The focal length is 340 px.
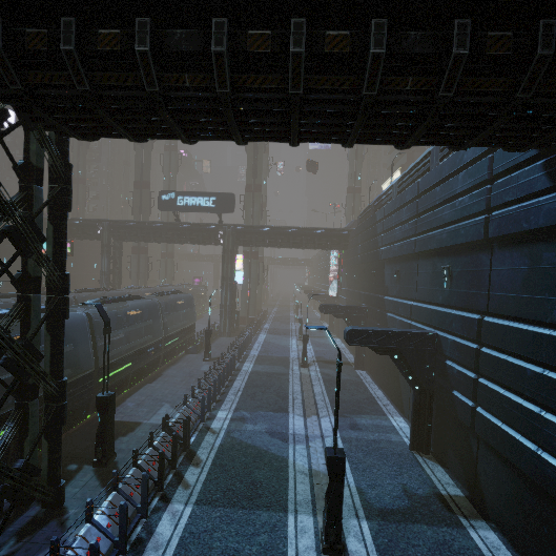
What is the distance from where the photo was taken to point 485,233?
422 inches

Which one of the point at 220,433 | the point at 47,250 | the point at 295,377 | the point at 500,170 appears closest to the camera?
the point at 47,250

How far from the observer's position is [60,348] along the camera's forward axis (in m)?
9.16

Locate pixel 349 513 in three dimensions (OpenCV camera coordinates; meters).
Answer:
(2.10, 6.96, 9.73)

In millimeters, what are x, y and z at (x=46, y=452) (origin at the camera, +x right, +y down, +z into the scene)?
(-6469, 4889, 9097)

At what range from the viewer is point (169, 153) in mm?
56970

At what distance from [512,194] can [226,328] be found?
1201 inches

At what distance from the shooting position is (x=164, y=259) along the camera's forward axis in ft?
187

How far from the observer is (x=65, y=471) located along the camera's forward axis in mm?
10941

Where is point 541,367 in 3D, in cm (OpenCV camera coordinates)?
(633, 216, 815)

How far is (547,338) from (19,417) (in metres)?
13.6

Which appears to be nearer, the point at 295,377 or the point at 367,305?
the point at 295,377

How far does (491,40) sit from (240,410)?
16305 millimetres

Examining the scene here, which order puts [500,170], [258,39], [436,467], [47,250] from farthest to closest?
[436,467]
[500,170]
[47,250]
[258,39]

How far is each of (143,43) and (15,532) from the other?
1170 centimetres

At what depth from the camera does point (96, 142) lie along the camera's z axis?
7737 cm

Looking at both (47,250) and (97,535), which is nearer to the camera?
(97,535)

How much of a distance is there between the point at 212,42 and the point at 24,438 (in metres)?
10.9

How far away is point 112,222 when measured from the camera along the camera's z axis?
37.6 metres

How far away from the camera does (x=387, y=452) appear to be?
13.4 m

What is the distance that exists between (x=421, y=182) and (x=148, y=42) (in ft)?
44.9

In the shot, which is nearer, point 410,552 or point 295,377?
point 410,552

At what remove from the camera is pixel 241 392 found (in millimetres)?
19438
